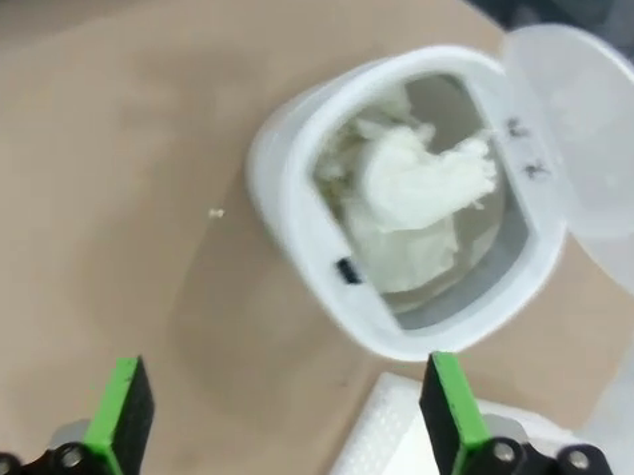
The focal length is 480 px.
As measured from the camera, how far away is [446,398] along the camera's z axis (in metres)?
0.116

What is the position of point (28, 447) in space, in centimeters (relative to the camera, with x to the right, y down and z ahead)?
(-23.1, 16.4, 31.3)

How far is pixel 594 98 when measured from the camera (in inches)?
5.14

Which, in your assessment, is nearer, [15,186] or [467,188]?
[467,188]

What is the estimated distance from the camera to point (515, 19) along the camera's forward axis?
3.762ft

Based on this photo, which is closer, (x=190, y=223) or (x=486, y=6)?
(x=190, y=223)

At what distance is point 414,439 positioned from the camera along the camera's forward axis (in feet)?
1.273

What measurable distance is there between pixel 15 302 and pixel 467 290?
0.292m

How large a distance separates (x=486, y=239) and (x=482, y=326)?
0.047m

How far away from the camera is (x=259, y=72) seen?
0.300m

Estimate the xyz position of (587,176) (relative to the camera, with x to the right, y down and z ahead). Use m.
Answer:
(0.104, -0.024, 0.166)

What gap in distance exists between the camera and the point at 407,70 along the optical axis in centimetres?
18.8

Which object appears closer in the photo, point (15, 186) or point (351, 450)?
point (15, 186)

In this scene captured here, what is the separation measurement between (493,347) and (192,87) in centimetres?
31.5

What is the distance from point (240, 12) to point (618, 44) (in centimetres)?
164.6

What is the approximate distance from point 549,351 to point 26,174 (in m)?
0.454

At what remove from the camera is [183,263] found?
315 millimetres

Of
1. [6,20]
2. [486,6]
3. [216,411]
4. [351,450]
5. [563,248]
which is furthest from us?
[486,6]

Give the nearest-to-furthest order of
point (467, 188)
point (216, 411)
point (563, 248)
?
point (467, 188), point (216, 411), point (563, 248)

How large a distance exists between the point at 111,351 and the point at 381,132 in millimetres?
238

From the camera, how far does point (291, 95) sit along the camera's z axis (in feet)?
1.013

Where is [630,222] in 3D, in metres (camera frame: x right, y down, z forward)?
(0.108, -0.006, 0.143)

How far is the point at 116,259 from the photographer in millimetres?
304
